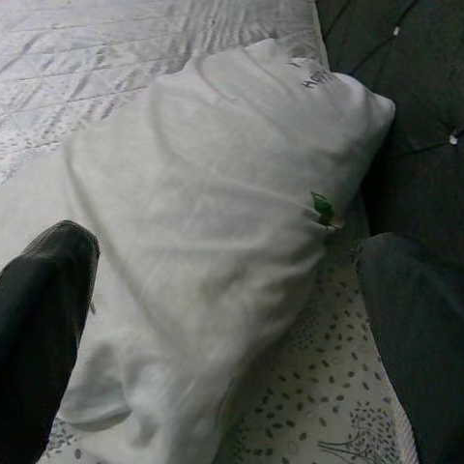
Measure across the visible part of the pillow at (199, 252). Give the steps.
Physical span ≈ 30.0 cm
Edges: (41, 157), (297, 311)
Span in the image = √((297 − 41)² + (311 − 157)²) = 299 px
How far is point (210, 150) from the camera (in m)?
0.39
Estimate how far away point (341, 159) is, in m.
0.46
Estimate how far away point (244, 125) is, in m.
0.42
